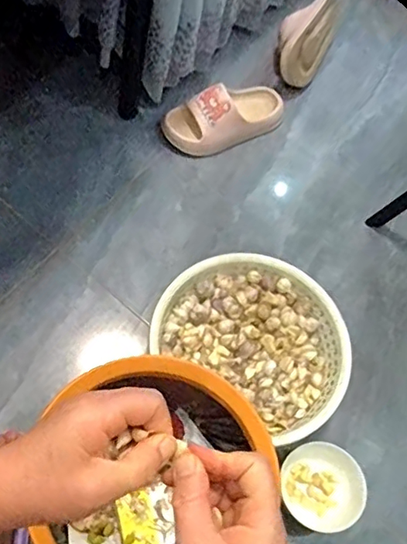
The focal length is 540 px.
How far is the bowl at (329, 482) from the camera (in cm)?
79.7
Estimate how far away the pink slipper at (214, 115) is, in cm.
100.3
